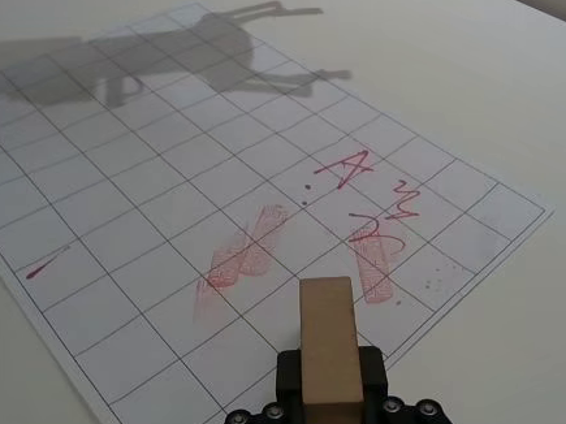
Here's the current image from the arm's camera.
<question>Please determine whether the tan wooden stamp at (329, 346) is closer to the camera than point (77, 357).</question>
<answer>yes</answer>
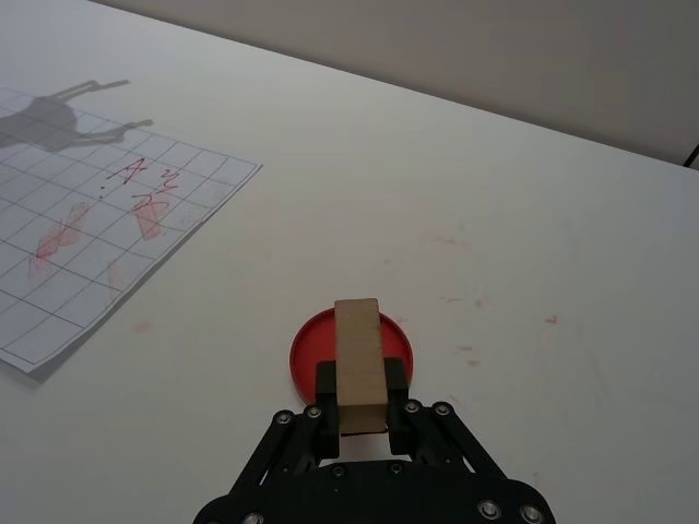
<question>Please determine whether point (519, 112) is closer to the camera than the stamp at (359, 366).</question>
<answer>no</answer>
